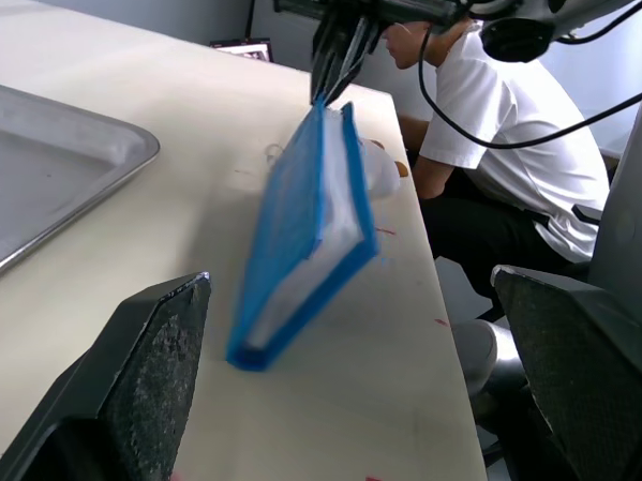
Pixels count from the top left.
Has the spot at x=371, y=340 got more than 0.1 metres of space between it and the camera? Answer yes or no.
yes
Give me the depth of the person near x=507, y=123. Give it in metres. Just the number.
0.900
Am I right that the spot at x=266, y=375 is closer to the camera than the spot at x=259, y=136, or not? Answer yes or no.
yes
